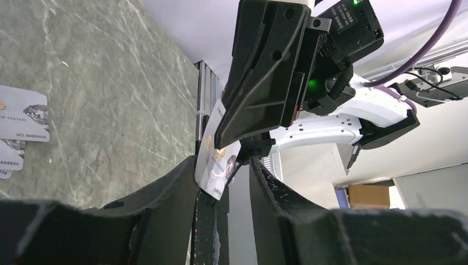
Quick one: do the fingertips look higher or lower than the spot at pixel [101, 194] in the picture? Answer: In the picture, the fingertips appear higher than the spot at pixel [101, 194].
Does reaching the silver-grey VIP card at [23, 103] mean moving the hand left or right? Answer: Easy: left.
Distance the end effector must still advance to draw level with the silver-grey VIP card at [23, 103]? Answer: Estimated 92 millimeters.
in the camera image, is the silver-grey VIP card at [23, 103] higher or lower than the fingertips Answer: The silver-grey VIP card at [23, 103] is higher in the camera image.
